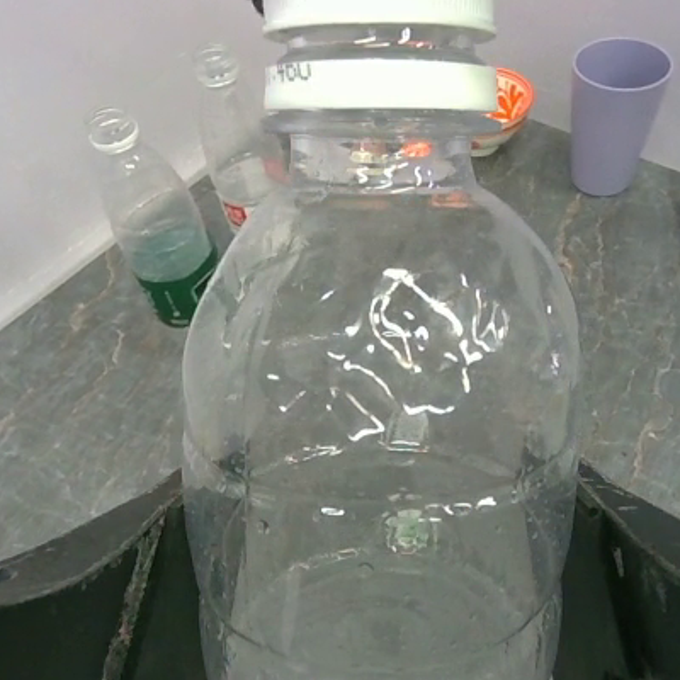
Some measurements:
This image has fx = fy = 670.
check: width of the purple cup at (619, 73) < 20 cm? yes
The purple cup at (619, 73) from the bottle at (155, 218), distance? 44.3 cm
